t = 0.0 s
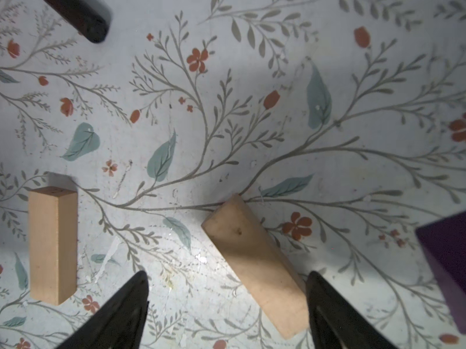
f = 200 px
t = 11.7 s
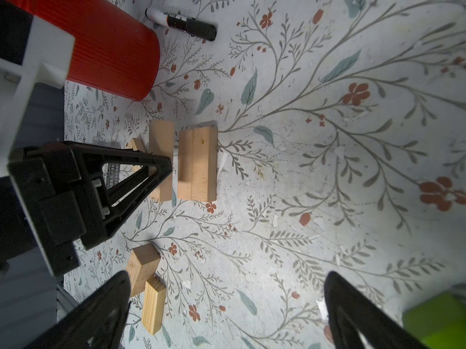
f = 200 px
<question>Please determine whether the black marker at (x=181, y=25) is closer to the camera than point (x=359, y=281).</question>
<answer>No</answer>
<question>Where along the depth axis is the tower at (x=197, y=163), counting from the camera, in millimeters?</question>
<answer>213 mm from the camera.</answer>
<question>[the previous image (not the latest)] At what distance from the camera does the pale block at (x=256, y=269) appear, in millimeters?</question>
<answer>Roughly 107 mm from the viewpoint.</answer>
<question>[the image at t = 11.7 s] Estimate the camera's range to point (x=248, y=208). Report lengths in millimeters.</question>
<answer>Around 192 mm.</answer>
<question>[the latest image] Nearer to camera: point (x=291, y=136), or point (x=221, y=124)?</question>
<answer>Point (x=291, y=136), it seems.</answer>
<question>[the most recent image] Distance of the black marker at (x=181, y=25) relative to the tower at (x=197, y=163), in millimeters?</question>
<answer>About 157 mm apart.</answer>
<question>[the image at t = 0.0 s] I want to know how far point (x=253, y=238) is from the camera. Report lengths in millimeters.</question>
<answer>Estimated at 105 mm.</answer>
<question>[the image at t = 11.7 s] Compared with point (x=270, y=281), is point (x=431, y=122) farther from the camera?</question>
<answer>No</answer>
